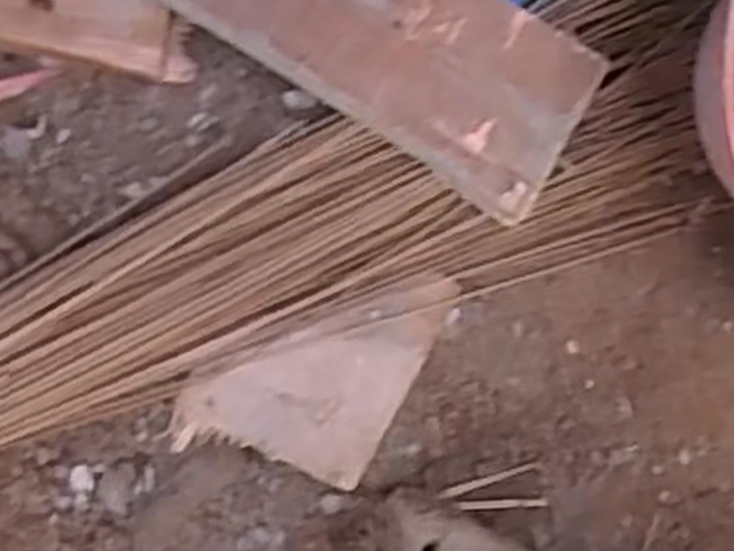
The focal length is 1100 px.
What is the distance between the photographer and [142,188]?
57.6 centimetres

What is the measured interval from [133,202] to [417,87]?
16.2 centimetres

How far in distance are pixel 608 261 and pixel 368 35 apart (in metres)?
0.177

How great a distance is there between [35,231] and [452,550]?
0.266m

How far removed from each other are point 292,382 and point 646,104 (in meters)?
0.234

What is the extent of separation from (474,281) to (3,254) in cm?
24.3

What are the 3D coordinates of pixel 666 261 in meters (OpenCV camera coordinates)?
(0.161, -0.008, 0.586)

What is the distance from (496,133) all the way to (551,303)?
0.108 metres

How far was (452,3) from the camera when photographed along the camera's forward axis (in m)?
0.529

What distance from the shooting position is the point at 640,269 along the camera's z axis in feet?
1.920

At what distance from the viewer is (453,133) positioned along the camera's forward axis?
527mm

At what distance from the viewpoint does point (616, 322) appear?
1.930 feet

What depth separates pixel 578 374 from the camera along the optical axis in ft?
1.940

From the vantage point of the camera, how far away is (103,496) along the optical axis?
59.3 cm

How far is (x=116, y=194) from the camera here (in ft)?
1.896

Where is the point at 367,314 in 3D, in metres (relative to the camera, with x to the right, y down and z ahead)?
(0.000, 0.020, 0.576)

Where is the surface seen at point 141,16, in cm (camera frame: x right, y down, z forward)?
(-11.1, -12.7, 53.9)

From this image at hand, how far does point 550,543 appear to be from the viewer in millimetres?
606
